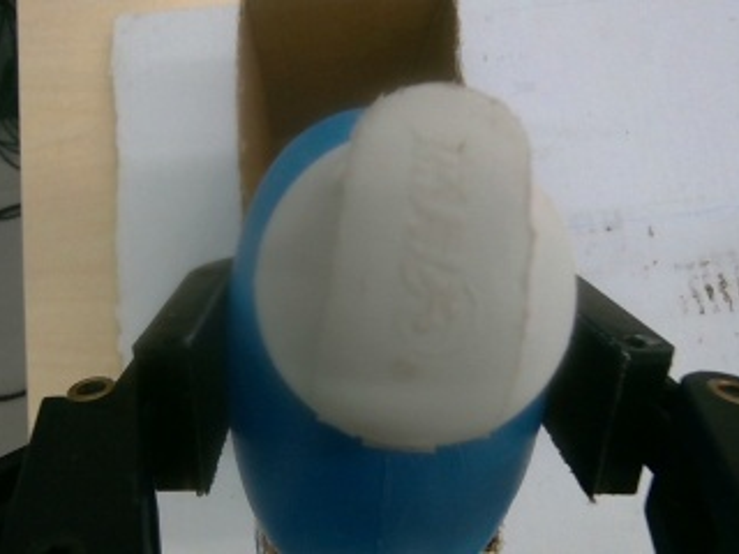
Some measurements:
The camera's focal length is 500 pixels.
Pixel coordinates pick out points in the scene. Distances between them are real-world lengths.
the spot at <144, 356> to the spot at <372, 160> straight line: 0.043 metres
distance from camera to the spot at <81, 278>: 0.365 metres
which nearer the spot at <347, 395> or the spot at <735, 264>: the spot at <347, 395>
